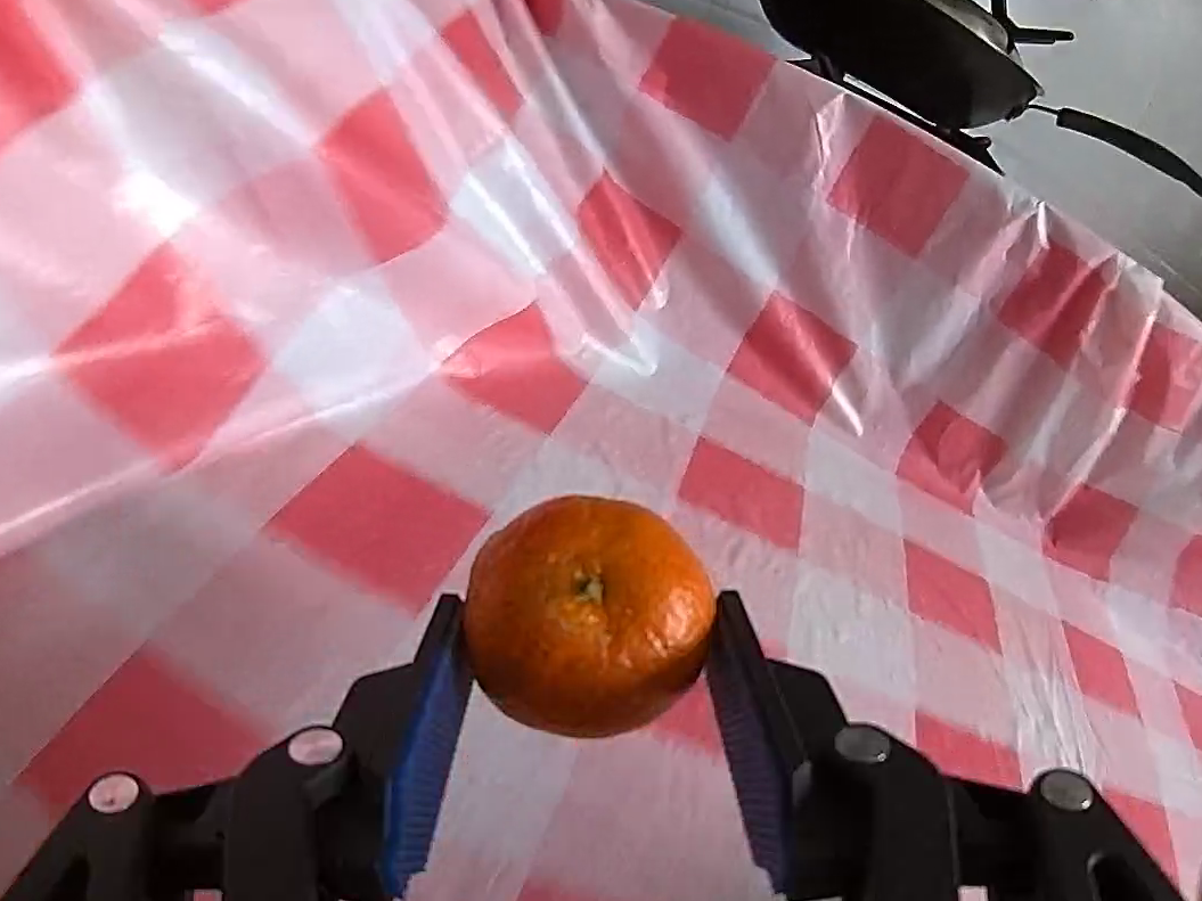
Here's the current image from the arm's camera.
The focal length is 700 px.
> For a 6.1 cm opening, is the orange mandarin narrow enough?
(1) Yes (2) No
(1)
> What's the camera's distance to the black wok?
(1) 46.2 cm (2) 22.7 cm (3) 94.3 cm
(1)
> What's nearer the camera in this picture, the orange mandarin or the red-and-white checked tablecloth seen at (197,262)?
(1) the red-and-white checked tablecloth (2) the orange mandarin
(2)
